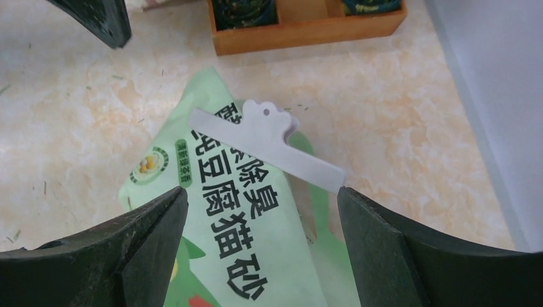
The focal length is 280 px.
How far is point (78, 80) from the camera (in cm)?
37.4
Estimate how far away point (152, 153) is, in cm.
25.3
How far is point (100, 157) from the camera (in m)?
0.355
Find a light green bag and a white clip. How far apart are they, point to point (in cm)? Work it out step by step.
Light green bag: at (246, 249), depth ≈ 19.4 cm
White clip: at (269, 146), depth ≈ 22.5 cm
Gap across the image ≈ 7.5 cm
Depth gap = 22.5 - 19.4 = 3.1 cm
Distance = √(gap across the image² + depth gap²) = √(7.5² + 3.1²) = 8.1 cm
